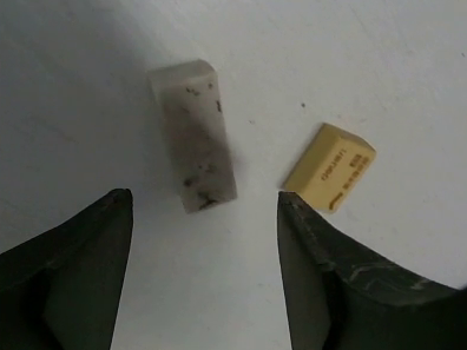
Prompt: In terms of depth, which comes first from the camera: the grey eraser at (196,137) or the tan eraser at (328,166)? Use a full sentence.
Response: Of the grey eraser at (196,137) and the tan eraser at (328,166), the camera is closer to the grey eraser.

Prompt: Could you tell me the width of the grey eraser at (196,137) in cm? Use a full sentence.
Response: The grey eraser at (196,137) is approximately 2 centimetres in width.

